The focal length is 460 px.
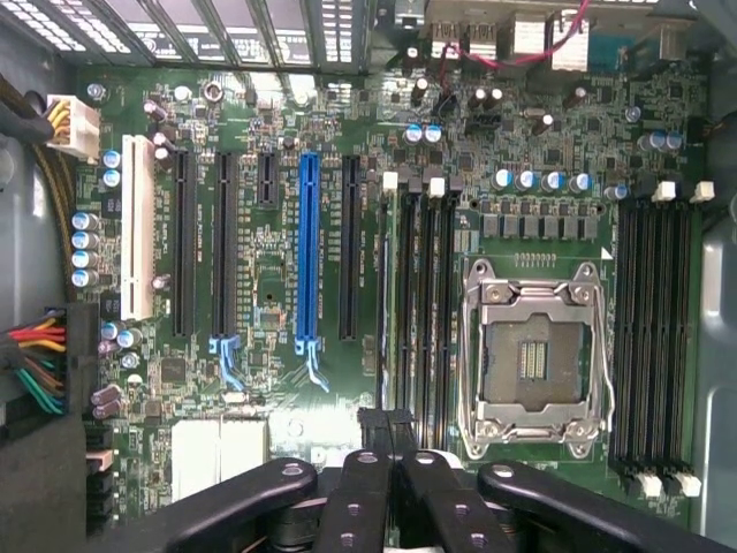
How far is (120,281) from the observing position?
0.224 metres

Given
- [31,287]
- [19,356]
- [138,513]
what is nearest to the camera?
[19,356]

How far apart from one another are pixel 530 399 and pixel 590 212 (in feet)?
0.334

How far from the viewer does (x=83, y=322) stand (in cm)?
21.1

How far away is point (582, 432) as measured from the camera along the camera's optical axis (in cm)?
23.2

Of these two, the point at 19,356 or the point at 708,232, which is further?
the point at 708,232

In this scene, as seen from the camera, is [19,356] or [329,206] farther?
[329,206]

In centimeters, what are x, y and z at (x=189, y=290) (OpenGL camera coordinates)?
(-8.8, -0.5, -22.4)

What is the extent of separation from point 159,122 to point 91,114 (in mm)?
30

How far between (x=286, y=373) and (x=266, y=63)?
0.500 ft

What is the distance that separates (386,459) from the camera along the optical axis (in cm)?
11.0

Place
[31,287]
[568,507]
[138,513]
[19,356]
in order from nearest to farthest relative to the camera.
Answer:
[568,507] < [19,356] < [31,287] < [138,513]

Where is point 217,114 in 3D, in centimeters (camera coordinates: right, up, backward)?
(-7.5, 8.3, -22.4)

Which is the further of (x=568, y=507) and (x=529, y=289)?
(x=529, y=289)

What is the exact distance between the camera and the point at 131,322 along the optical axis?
225 mm

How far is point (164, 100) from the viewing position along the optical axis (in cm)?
22.3

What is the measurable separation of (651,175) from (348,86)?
0.527ft

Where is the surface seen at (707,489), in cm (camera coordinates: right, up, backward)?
(17.8, -10.9, -23.5)

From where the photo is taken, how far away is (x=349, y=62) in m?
0.214

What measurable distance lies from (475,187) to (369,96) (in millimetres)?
71

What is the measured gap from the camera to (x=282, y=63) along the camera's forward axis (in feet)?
0.715

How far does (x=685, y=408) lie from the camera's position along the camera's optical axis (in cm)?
24.0

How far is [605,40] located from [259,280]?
20.8cm
